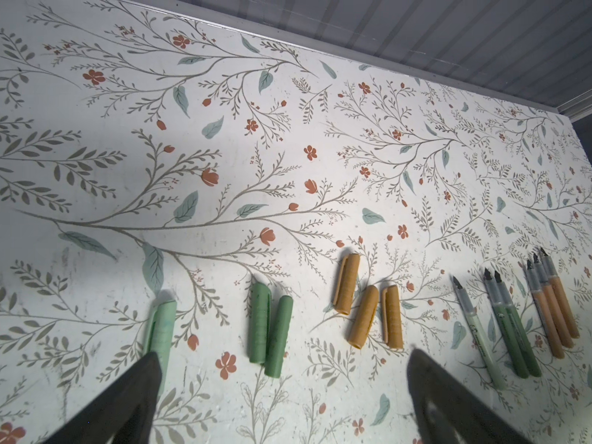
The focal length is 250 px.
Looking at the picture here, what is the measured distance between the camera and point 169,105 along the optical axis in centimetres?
22.9

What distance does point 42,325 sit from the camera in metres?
0.152

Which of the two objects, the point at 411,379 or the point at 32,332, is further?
the point at 32,332

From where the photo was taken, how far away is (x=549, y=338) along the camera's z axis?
356 millimetres

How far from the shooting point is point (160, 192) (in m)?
0.204

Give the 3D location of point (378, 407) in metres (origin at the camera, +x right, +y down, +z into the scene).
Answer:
(0.075, 0.159, 0.232)

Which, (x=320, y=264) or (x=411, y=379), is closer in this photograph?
(x=411, y=379)

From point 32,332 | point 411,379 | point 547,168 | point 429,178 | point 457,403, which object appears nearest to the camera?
point 457,403

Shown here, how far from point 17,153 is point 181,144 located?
0.373ft

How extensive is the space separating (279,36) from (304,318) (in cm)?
32.1

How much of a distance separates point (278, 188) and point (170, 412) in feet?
0.625

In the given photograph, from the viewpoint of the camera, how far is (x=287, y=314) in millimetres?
206

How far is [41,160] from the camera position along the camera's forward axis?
176 mm

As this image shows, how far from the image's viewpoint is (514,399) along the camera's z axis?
0.995 ft

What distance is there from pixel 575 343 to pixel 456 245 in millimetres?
238

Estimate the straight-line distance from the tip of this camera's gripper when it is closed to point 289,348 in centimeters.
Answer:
13.0

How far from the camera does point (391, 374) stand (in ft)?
0.811

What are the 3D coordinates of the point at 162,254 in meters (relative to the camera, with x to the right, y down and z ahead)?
(-0.107, 0.024, 0.193)

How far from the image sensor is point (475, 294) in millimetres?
326

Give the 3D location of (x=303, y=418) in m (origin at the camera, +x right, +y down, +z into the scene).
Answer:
(0.005, 0.150, 0.203)

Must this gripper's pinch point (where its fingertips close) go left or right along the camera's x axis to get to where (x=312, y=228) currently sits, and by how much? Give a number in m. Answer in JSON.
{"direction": "right", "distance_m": 0.022}

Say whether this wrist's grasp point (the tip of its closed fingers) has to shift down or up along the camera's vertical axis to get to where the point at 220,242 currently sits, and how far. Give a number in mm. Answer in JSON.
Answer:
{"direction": "up", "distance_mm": 34}

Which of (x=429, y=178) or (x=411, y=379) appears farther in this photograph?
(x=429, y=178)

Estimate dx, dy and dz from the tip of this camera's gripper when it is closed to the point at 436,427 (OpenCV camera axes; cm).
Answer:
(5.1, 1.2, -1.2)

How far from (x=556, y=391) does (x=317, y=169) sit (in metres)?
0.404

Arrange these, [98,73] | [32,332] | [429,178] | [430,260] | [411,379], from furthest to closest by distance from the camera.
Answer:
1. [429,178]
2. [430,260]
3. [98,73]
4. [32,332]
5. [411,379]

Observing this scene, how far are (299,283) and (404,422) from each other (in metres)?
0.156
